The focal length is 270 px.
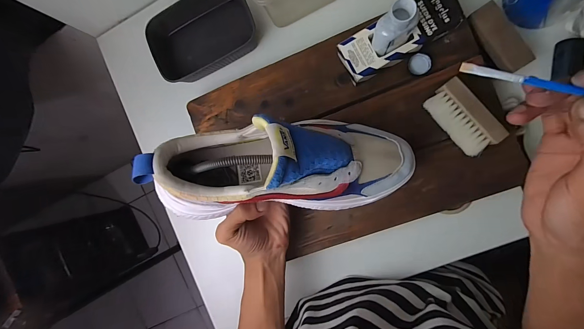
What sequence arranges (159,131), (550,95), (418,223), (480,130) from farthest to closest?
1. (159,131)
2. (418,223)
3. (480,130)
4. (550,95)

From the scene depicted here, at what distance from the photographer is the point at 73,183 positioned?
1104mm

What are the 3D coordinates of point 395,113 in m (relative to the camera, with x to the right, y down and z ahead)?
(0.145, -0.071, 0.382)

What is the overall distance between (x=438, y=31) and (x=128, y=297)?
68.14 inches

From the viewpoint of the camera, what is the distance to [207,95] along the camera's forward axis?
0.435 m

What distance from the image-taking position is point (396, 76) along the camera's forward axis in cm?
38.2

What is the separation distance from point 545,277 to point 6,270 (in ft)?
4.440

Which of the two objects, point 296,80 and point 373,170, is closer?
point 373,170

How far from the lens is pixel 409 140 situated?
381 millimetres

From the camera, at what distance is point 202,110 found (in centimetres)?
43.0

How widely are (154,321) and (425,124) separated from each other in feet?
5.625

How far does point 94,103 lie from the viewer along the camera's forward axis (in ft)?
3.414

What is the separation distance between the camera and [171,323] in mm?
1546

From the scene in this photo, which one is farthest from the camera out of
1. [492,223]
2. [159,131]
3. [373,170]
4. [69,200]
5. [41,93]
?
[69,200]

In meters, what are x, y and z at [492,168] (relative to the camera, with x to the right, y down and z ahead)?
(0.263, 0.005, 0.359)

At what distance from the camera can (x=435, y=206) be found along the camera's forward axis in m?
0.375

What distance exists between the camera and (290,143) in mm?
237

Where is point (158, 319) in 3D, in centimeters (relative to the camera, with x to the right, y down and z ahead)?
(-73.2, 85.2, 150.6)

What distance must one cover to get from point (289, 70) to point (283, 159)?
220 millimetres

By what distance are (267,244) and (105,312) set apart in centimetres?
152.4

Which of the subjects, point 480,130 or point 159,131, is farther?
point 159,131

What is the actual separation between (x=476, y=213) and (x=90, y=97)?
124.1 centimetres

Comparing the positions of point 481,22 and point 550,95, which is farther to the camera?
point 481,22
